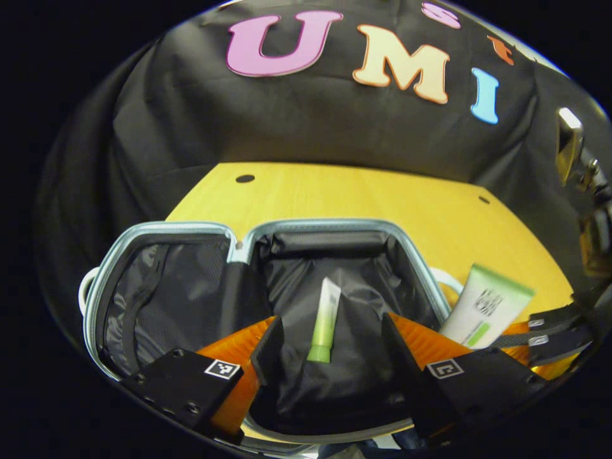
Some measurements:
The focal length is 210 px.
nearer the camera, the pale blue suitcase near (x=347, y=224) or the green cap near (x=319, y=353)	the green cap
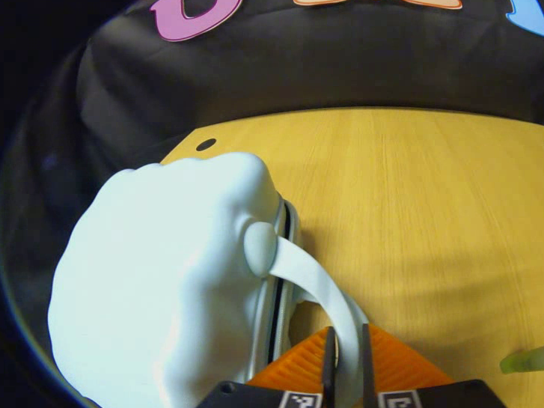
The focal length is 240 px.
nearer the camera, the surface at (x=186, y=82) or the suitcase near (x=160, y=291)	the suitcase near (x=160, y=291)
